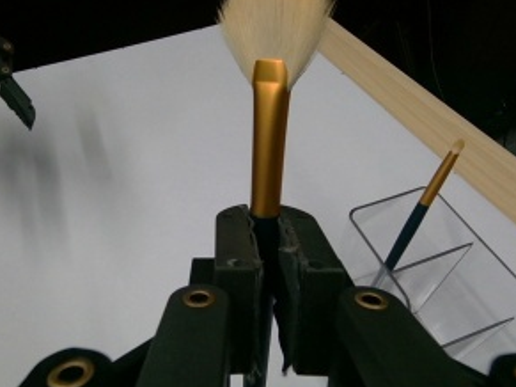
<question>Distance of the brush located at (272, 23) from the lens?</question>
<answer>8.3 cm</answer>
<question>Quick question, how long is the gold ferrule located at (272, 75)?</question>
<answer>3.6 cm</answer>
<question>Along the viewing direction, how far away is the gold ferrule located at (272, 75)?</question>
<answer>8.3 cm</answer>
